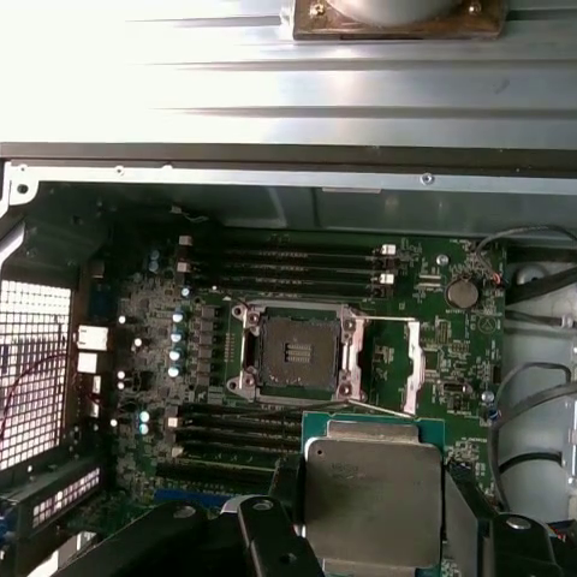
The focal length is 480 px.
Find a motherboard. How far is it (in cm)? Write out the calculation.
Pixel: (248, 329)
Opposite edges: (113, 372), (501, 359)
Span in pixels = √((501 - 113)² + (372 - 359)²) = 388 px
Actual span ≈ 28.5 cm
Depth = focal length · actual span / span in pixels = 480 · 28.5 / 388 = 35.3 cm
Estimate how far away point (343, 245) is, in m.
0.351
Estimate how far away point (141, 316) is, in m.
0.372
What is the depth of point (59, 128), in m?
0.410
